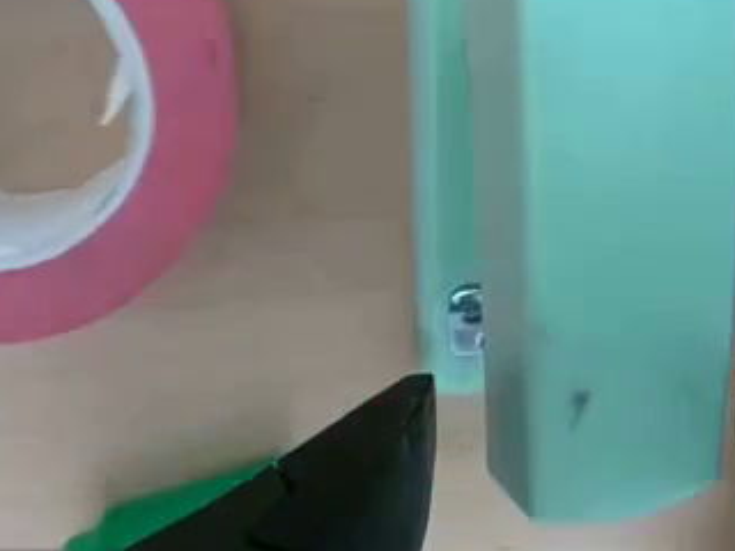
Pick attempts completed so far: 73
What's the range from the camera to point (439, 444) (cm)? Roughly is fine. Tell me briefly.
Depth: 15 cm.

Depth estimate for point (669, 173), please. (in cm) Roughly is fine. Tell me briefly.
9 cm.

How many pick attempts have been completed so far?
73 pick attempts have been completed so far.

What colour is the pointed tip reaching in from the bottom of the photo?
Black

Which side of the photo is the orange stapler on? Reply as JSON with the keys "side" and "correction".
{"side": "right", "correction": "The stapler is mint green, not orange."}

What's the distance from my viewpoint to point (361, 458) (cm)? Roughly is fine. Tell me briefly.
Close to 8 cm.

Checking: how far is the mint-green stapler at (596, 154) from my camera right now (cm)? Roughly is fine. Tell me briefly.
Depth: 9 cm.

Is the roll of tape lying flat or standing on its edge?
Lying flat

